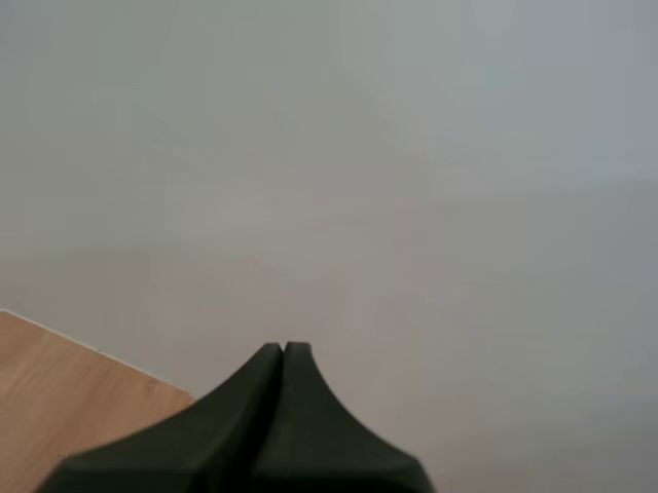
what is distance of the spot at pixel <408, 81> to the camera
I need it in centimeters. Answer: 20.1
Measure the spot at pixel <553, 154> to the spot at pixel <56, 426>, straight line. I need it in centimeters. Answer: 49.2
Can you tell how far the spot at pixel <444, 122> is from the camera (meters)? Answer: 0.209
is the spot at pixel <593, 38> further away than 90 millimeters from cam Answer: yes
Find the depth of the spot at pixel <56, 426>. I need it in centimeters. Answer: 39.6
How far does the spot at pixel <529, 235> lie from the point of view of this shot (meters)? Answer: 0.239
